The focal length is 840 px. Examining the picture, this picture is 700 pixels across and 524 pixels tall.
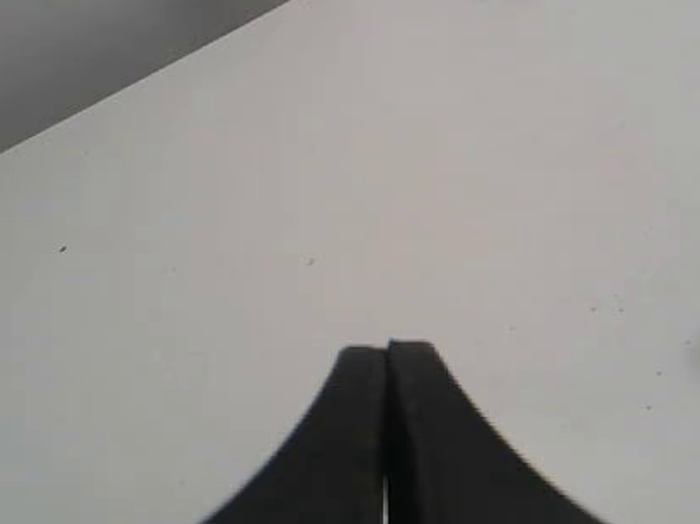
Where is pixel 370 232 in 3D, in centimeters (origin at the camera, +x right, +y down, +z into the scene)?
(1.0, -1.4, 40.1)

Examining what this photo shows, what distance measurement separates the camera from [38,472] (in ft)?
1.293

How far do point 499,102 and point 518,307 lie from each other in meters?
0.141

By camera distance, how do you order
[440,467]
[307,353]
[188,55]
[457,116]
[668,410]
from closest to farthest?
[440,467], [668,410], [307,353], [457,116], [188,55]

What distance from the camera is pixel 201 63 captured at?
2.015 ft

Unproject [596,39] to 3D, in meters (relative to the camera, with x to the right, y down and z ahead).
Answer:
(0.128, -0.115, 0.425)

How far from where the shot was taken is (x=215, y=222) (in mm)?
466

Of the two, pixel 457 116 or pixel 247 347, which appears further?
pixel 457 116

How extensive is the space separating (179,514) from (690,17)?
32.5 centimetres

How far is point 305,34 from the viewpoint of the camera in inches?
22.84

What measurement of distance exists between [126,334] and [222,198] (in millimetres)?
96

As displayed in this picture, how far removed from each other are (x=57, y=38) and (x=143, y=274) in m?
0.313

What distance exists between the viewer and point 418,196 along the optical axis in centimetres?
40.4

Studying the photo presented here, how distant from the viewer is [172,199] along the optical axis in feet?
1.643

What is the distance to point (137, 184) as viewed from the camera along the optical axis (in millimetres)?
530

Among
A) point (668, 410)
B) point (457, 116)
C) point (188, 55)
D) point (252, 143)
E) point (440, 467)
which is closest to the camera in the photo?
point (440, 467)

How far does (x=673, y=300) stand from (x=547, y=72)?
0.563 ft

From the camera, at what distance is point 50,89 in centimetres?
70.2

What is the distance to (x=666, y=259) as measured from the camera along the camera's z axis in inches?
12.19

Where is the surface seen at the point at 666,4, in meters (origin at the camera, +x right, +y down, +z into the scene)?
(0.162, -0.132, 0.419)

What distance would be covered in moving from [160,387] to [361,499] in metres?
0.331

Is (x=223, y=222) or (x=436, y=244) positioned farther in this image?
(x=223, y=222)

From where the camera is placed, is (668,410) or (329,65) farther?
(329,65)
